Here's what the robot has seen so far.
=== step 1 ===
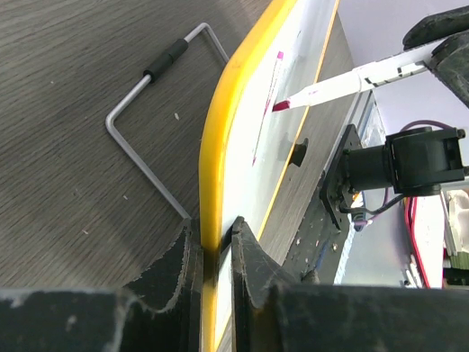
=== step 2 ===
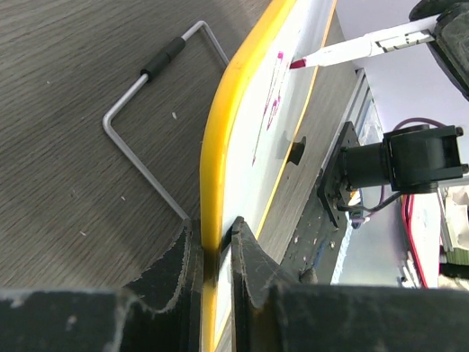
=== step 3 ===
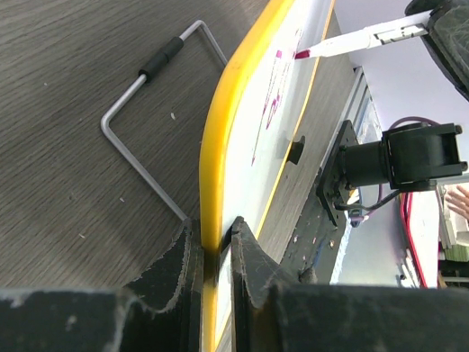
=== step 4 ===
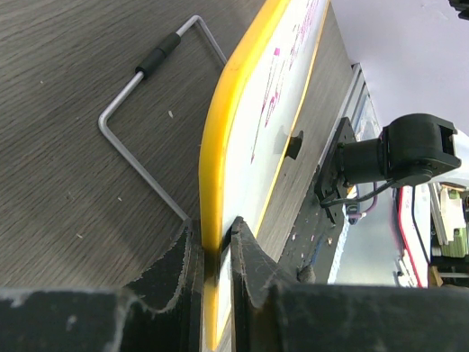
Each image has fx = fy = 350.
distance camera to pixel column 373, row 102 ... 0.783 m
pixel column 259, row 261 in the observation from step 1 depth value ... 0.099 m
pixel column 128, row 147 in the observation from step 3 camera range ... 0.228 m
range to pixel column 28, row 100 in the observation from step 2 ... 0.180 m
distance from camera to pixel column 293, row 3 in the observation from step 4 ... 0.123 m
